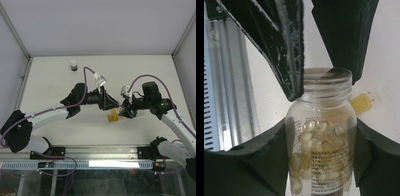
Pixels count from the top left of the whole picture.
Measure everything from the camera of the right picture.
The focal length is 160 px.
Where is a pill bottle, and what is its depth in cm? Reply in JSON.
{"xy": [321, 134], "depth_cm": 9.5}
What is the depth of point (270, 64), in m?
0.09
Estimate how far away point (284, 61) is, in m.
0.08
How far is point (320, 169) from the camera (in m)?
0.10
